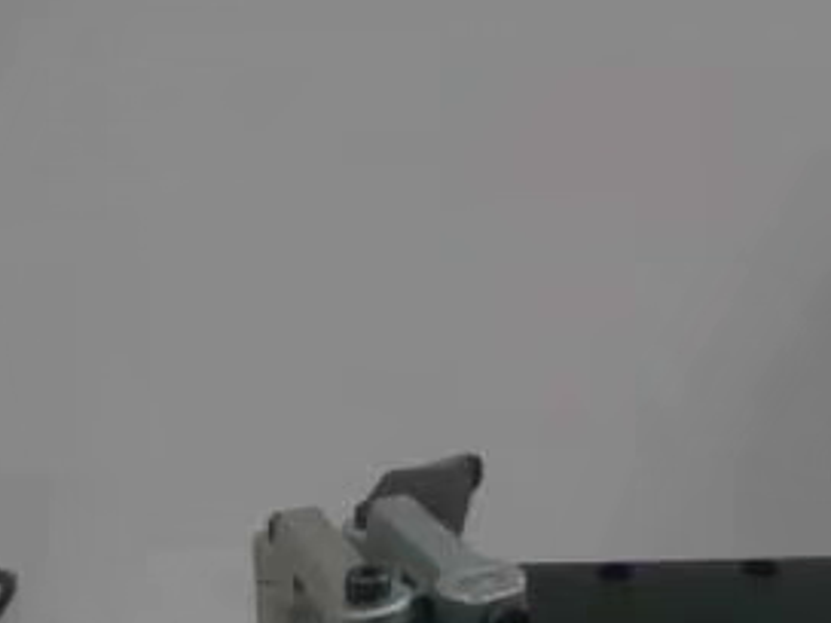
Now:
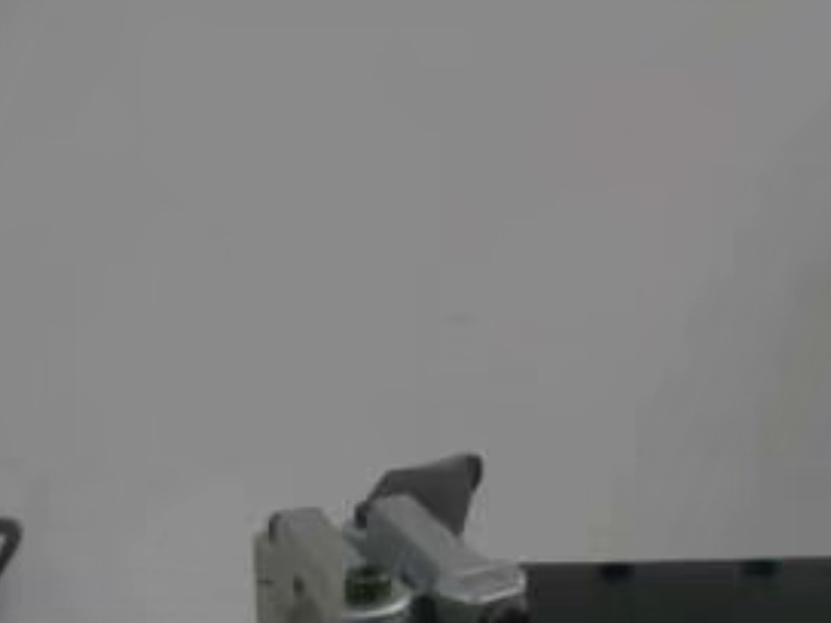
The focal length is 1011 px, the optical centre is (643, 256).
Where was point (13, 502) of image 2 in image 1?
[10, 553]
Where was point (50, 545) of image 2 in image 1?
[44, 595]
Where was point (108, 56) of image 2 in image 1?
[118, 123]
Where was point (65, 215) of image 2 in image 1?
[72, 274]
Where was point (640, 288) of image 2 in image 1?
[625, 352]
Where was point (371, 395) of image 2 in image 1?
[361, 453]
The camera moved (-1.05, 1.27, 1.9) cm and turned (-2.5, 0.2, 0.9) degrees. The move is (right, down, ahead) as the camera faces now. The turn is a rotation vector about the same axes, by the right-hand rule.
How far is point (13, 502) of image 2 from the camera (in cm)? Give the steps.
Match in image 1: (10, 553)
Lens distortion: too large to triangulate
Depth by eye ≈ 50.6 cm
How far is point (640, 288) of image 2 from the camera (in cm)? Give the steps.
Match in image 1: (625, 352)
Lens distortion: small
Corrected for the turn = (625, 352) rotated by (2.5, -0.2, -0.9) degrees = (623, 308)
Parallax in y = 308 − 288 = 20 px
Pixels from centre = 308 − 256 = 52 px
Depth = (focal length × move down − pixels from centre × move ahead) ÷ parallax = (1011 × 1.27 − 52 × 1.9) ÷ 20 = (1283.97 − 98.8) ÷ 20 = 1185.17 ÷ 20 = 59.3 cm
